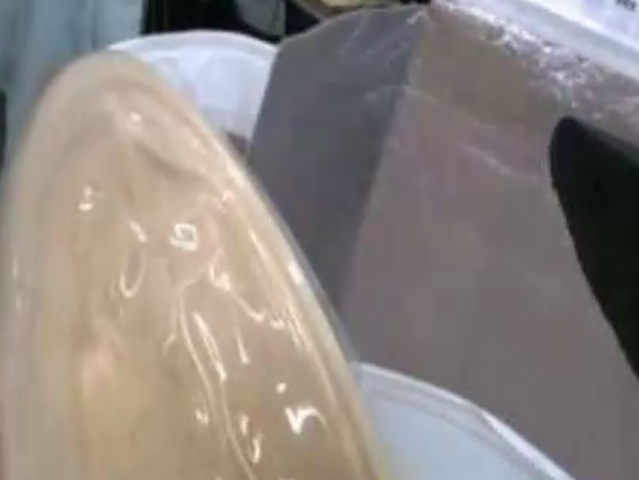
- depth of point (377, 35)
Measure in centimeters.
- 32 centimeters.
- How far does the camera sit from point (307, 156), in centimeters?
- 31 centimeters.
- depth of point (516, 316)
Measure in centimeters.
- 35 centimeters.
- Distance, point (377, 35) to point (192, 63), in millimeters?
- 98 millimeters.
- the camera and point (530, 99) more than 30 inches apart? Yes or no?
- No.
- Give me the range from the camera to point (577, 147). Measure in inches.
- 5 inches.
